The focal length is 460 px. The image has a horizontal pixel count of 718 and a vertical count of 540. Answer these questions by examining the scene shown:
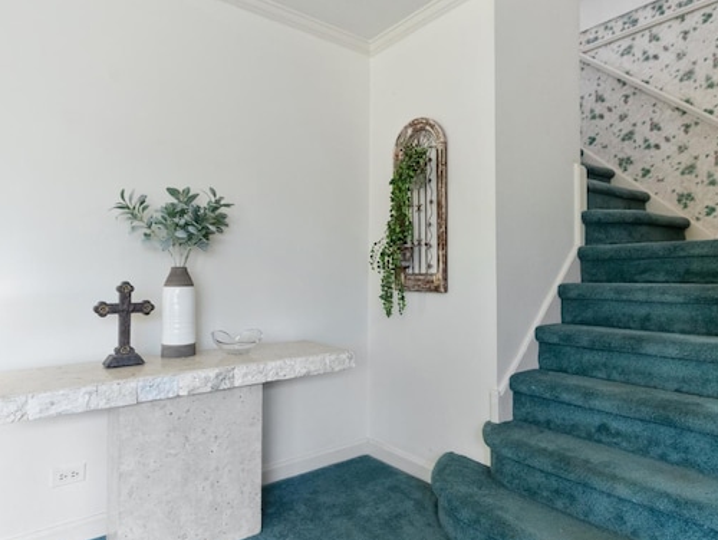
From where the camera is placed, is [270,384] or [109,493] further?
[270,384]

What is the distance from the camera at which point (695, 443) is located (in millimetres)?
1687

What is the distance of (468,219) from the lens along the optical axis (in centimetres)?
239

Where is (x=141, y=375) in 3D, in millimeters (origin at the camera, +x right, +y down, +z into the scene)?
(-792, 384, 1674)

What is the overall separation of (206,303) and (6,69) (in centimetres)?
128

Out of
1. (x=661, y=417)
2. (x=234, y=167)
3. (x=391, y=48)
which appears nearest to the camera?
(x=661, y=417)

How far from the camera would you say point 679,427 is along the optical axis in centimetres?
172

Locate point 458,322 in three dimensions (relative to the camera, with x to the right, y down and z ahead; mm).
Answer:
(527, 277, 2449)

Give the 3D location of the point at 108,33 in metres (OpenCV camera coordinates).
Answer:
(-1.14, -1.07, 2.06)

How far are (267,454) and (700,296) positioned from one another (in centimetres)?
226

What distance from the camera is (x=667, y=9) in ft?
11.1

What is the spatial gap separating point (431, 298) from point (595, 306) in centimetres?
85

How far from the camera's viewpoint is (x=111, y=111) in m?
2.06

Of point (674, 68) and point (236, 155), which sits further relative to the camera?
point (674, 68)

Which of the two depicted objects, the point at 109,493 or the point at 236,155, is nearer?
the point at 109,493

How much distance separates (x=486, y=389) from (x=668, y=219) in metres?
1.91

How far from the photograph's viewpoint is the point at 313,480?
8.38 feet

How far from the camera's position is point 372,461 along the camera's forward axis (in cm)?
282

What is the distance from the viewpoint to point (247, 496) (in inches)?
79.3

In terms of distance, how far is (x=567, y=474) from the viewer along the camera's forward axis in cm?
178

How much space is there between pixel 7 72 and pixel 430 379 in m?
2.42

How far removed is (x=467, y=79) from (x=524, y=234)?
864mm

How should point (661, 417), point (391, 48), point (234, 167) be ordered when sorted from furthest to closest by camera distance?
point (391, 48) → point (234, 167) → point (661, 417)
